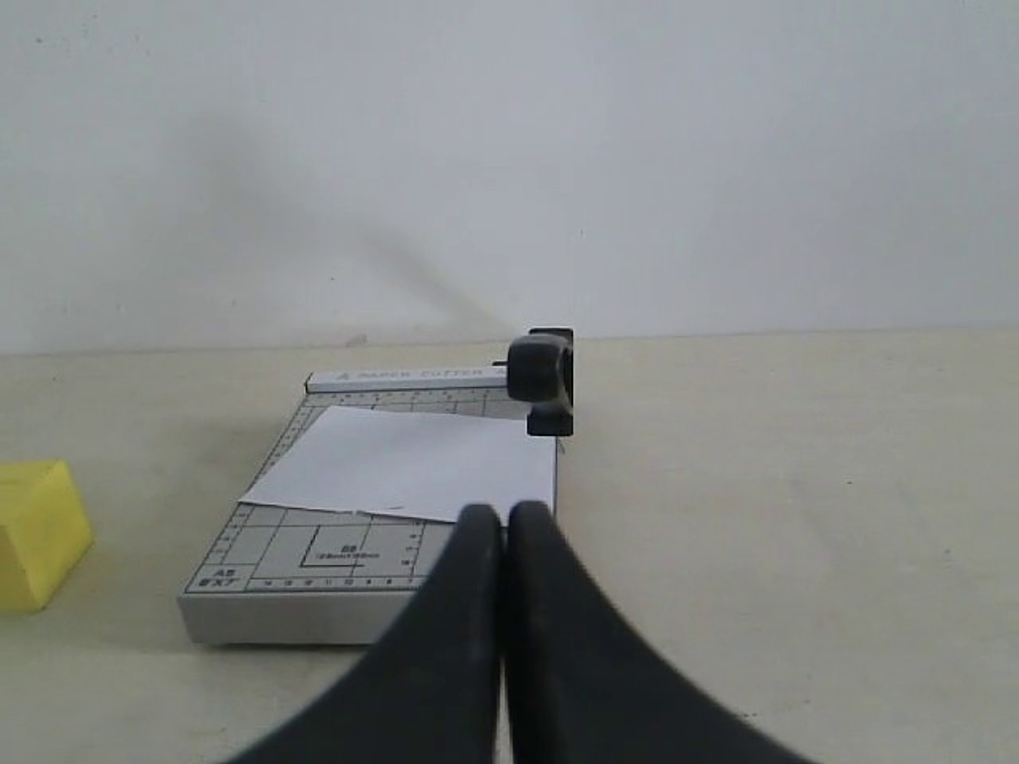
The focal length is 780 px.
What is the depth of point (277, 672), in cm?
39.0
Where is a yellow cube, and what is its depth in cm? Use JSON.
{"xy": [43, 524], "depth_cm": 45.1}
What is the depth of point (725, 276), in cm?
67.7
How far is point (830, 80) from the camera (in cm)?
59.8
